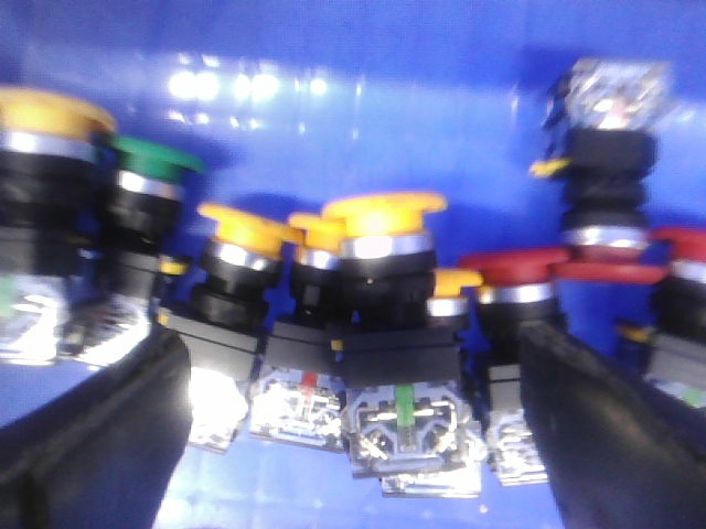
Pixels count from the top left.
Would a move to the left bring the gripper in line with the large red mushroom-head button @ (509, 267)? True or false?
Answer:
False.
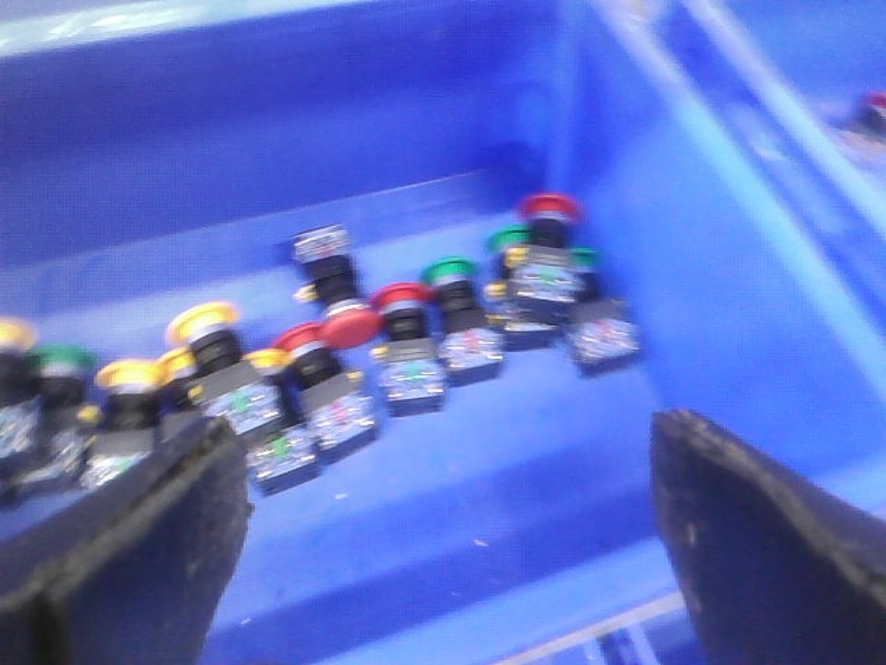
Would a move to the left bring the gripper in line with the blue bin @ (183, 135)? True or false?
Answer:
True.
